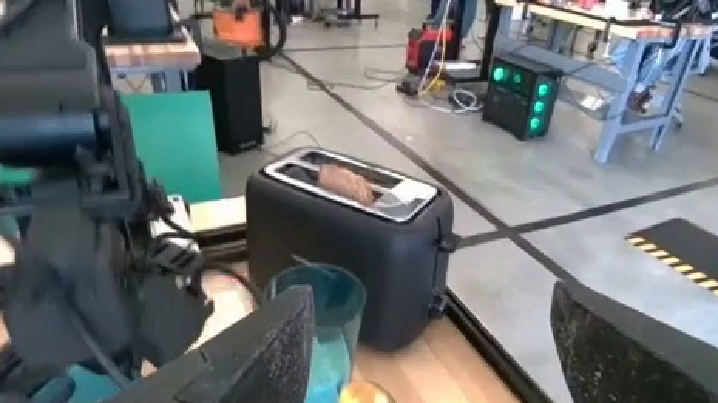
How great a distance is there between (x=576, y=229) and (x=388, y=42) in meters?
4.129

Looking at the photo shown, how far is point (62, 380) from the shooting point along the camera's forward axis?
0.336 metres

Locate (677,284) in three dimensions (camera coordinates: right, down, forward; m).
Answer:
(1.439, 0.376, 2.172)

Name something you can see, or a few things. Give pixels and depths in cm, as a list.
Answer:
- toast slice (348, 182): 59.2 cm

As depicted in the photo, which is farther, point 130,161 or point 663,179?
point 663,179

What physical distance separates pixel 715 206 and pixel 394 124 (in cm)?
222.1

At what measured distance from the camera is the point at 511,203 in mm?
2854

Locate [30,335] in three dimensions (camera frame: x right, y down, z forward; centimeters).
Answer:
(-17.9, 7.4, 27.5)

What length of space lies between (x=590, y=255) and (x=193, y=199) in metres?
1.850

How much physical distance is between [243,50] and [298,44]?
8.528 feet

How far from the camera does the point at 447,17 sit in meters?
4.840

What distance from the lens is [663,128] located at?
3.639m

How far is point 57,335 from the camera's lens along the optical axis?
280mm

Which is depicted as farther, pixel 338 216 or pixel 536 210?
pixel 536 210

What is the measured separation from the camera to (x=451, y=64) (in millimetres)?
4836

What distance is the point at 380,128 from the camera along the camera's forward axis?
3.850 m

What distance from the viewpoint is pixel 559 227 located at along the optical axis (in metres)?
2.606

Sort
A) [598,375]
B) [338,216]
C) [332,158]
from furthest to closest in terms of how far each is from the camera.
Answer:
[332,158], [338,216], [598,375]
